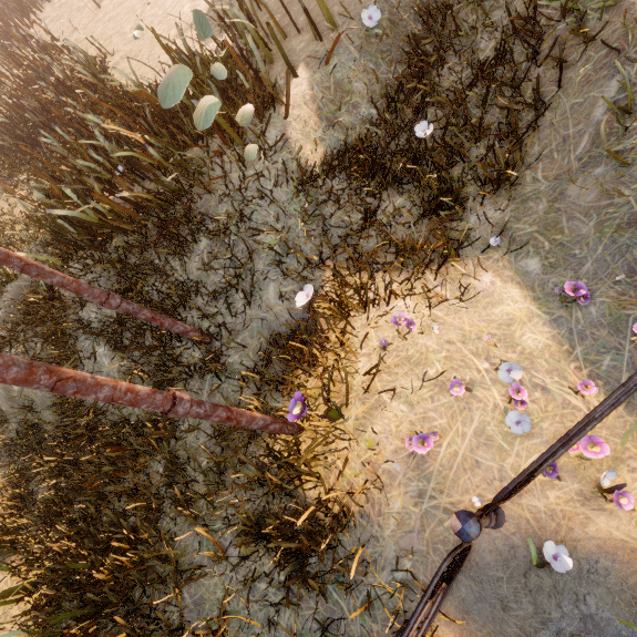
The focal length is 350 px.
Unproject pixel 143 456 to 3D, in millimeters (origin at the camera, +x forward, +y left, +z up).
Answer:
(5888, 2884, -2270)

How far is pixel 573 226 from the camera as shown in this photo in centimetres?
347

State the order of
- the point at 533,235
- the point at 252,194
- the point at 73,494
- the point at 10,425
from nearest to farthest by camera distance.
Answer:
1. the point at 533,235
2. the point at 252,194
3. the point at 73,494
4. the point at 10,425

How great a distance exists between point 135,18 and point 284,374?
13.2m

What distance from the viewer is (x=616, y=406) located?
2.44m

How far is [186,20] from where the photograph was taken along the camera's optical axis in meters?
9.44

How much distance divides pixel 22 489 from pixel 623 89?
11098mm

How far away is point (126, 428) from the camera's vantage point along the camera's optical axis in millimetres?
5649

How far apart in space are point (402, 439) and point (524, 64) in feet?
14.5

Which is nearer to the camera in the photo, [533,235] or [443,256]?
[533,235]

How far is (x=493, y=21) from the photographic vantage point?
4.27 m

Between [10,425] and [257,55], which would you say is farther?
[10,425]

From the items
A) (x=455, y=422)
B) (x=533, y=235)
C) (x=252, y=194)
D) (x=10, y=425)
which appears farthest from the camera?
(x=10, y=425)

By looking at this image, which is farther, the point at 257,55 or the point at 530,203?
the point at 257,55

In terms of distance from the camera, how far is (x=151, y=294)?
595 cm

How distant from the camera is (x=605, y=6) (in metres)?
3.38

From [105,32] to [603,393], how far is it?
53.6 feet

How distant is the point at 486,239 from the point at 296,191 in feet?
8.23

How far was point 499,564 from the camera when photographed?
286cm

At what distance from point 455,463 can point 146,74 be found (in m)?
11.8

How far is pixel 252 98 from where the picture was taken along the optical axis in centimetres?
488

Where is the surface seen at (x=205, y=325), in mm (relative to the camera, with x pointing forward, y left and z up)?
(5457, 1743, -94)

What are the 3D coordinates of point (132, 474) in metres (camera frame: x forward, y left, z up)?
(5.39, 2.80, -2.34)
